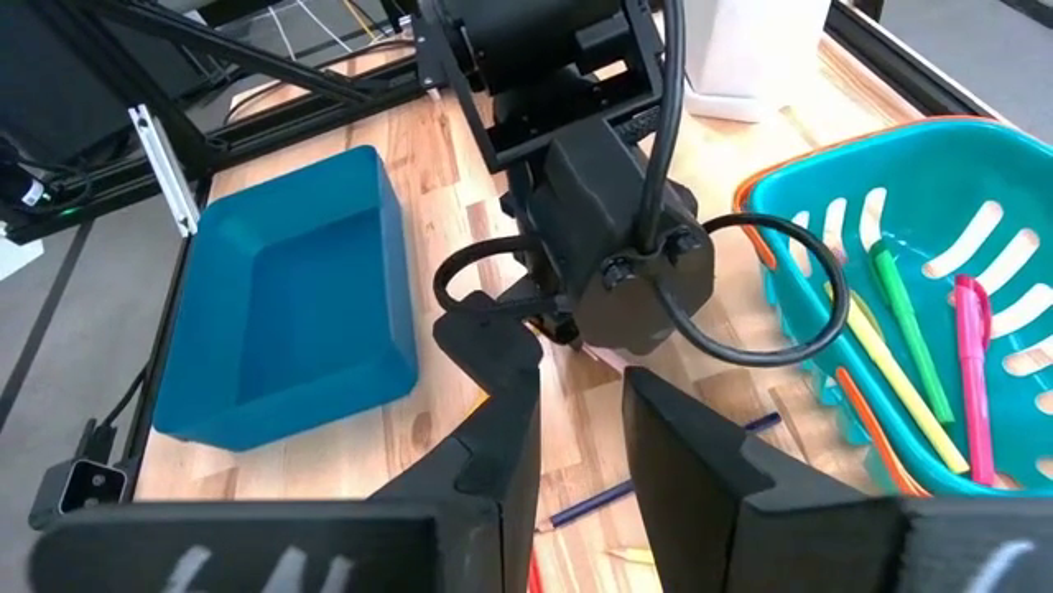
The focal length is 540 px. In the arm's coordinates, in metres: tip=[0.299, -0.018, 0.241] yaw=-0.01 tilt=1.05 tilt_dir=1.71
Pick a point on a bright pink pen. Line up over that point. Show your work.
Bright pink pen: at (974, 371)
Going straight down, the gripper lands: below the picture
Error right in the picture ≈ 0.201 m
Error up in the picture ≈ 0.111 m
Picture right, in the arm's axes = (cos(yaw), sin(yaw)) = (cos(-0.01), sin(-0.01)) = (1.000, -0.010)
Picture up, in the arm's axes = (-sin(yaw), cos(yaw)) = (0.010, 1.000)
Move = error right · picture right + error up · picture up = 0.201 · (1.000, -0.010) + 0.111 · (0.010, 1.000) = (0.202, 0.109) m
Target = tip + move = (0.299, -0.018) + (0.202, 0.109) = (0.501, 0.091) m
Distance to move = √(0.202² + 0.109²) = 0.230 m
Lined up before the move (within 0.02 m)? 0.230 ≥ 0.02, so no
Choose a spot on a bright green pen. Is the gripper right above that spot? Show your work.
Bright green pen: at (897, 305)
Going straight down, the gripper lands: below the picture
Error right in the picture ≈ 0.179 m
Error up in the picture ≈ 0.166 m
Picture right, in the arm's axes = (cos(yaw), sin(yaw)) = (cos(-0.01), sin(-0.01)) = (1.000, -0.010)
Picture up, in the arm's axes = (-sin(yaw), cos(yaw)) = (0.010, 1.000)
Move = error right · picture right + error up · picture up = 0.179 · (1.000, -0.010) + 0.166 · (0.010, 1.000) = (0.181, 0.164) m
Target = tip + move = (0.299, -0.018) + (0.181, 0.164) = (0.480, 0.146) m
Distance to move = √(0.181² + 0.164²) = 0.244 m
Lined up (within 0.02 m)? 0.244 ≥ 0.02, so no
